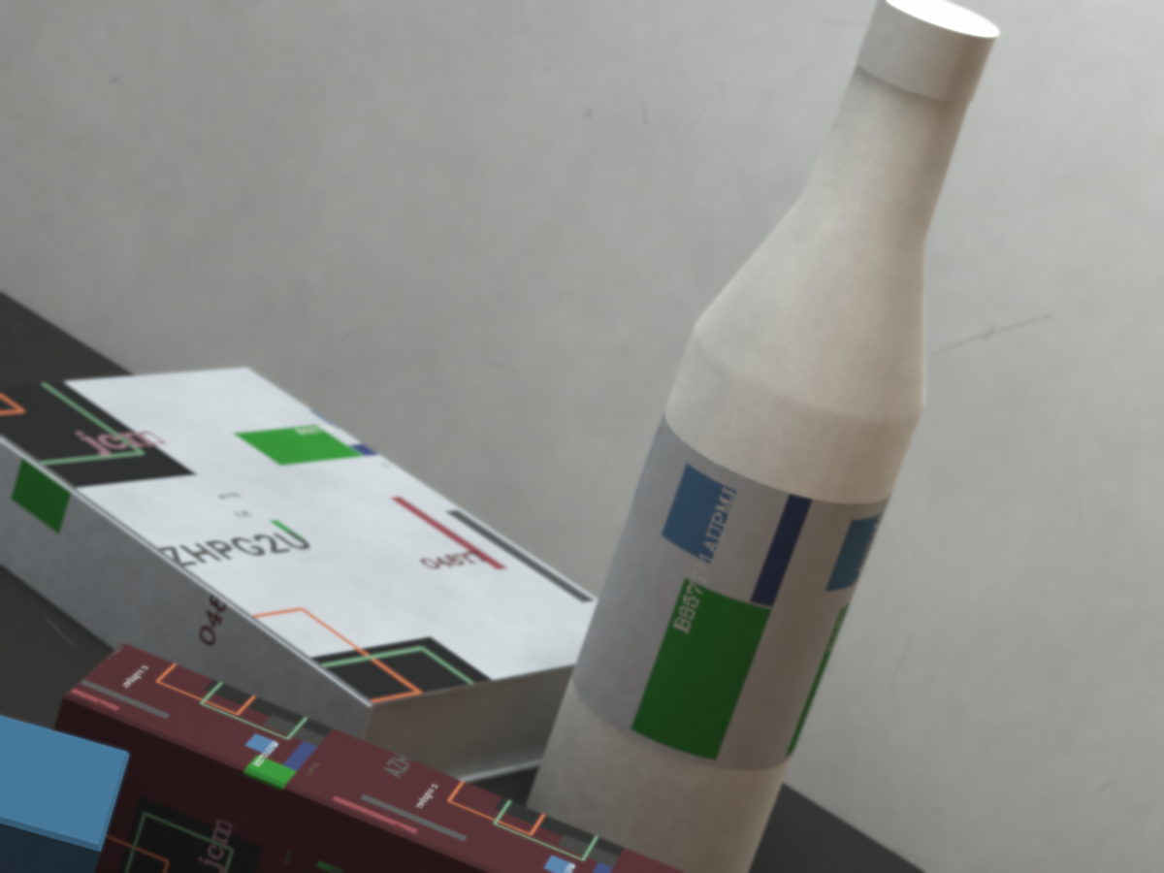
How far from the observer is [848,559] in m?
0.833

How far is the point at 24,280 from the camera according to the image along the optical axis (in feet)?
4.537

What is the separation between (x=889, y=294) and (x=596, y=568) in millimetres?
430

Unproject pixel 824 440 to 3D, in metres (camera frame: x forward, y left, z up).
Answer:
(0.813, -0.058, -0.001)

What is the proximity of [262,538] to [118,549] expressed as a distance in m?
0.040

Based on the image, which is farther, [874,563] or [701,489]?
[874,563]

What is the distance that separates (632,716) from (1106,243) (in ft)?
1.069

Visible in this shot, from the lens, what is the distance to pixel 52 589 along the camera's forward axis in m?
0.904

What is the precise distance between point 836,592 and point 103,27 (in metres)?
0.601

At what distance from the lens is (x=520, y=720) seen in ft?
2.927

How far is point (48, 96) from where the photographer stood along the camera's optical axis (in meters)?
1.365

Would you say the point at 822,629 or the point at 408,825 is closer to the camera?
the point at 408,825

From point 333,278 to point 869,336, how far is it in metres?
0.505

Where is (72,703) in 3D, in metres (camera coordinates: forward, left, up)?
(0.751, 0.113, -0.059)

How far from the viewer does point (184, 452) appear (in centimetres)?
94.4

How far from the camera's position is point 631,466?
1.215 metres

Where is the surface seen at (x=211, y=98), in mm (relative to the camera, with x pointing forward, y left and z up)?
(1314, 143, 131)

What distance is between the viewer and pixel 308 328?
1.297m

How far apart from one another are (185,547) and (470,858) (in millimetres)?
177

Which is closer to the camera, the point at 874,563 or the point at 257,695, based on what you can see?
the point at 257,695

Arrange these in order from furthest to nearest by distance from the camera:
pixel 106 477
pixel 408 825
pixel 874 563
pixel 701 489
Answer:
pixel 874 563
pixel 106 477
pixel 701 489
pixel 408 825

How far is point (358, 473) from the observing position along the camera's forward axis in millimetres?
970

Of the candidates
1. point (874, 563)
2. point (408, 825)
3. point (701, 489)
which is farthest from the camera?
point (874, 563)
